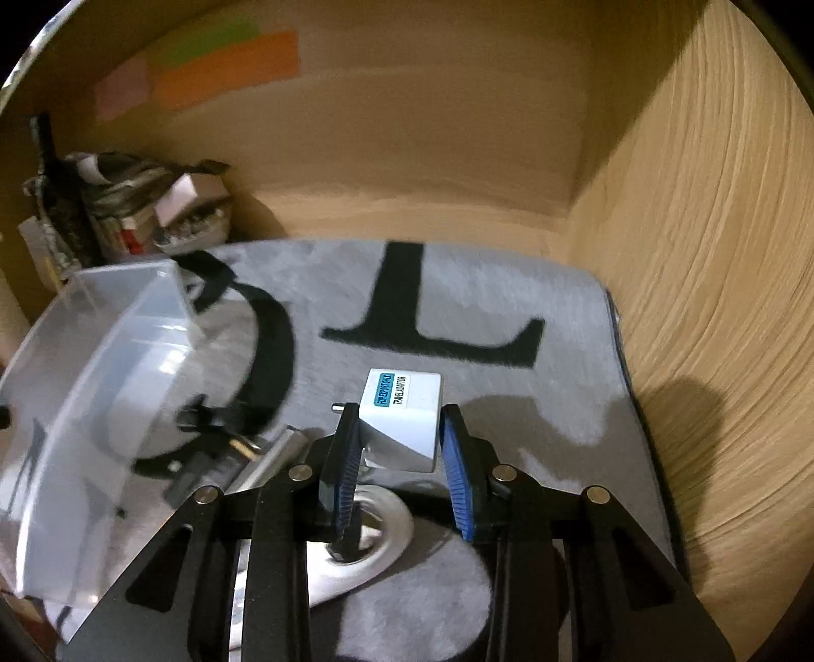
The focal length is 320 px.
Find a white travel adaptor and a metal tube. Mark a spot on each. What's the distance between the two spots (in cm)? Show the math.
White travel adaptor: at (402, 413), depth ≈ 10.9 cm
Metal tube: at (275, 453), depth ≈ 15.7 cm
Offset in the image plane ≈ 7.9 cm
Depth offset = 15.7 - 10.9 = 4.8 cm
Straight-line distance = √(offset in the image plane² + depth offset²) = √(7.9² + 4.8²) = 9.2 cm
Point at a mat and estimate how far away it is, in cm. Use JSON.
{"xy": [534, 418], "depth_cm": 18.6}
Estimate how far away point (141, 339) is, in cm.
22.5
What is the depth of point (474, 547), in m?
0.130
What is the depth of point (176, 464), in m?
0.152
